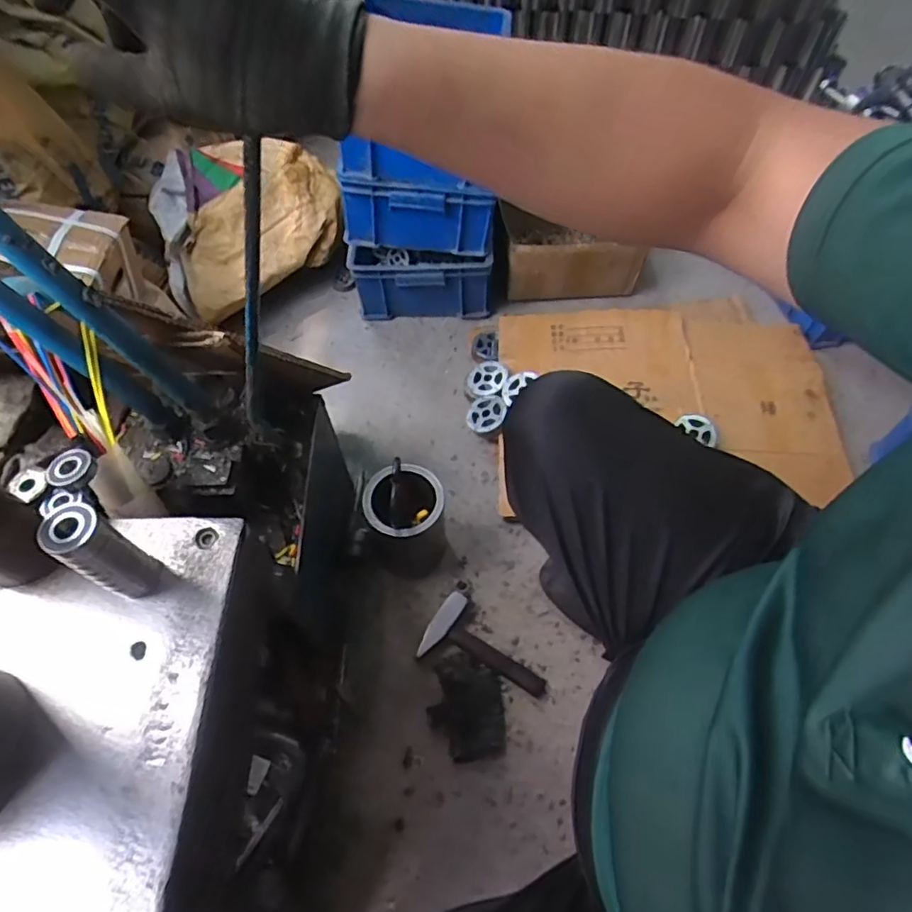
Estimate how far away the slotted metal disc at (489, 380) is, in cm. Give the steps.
Edge pixels: (465, 379), (507, 379)
Physical size ≈ 8.0 cm
Apparent size = 507 - 465 = 42 px
Focal length ≈ 570 px
Depth = focal length · physical size / apparent size = 570 · 8.0 / 42 = 108.6 cm
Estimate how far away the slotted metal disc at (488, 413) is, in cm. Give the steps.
Edge pixels: (465, 415), (505, 415)
Physical size ≈ 7.4 cm
Apparent size = 505 - 465 = 40 px
Depth = focal length · physical size / apparent size = 570 · 7.4 / 40 = 105.5 cm
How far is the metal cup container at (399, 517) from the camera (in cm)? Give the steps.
Edge pixels: (397, 458), (397, 574)
Physical size ≈ 18.2 cm
Apparent size = 574 - 458 = 116 px
Depth = focal length · physical size / apparent size = 570 · 18.2 / 116 = 89.4 cm
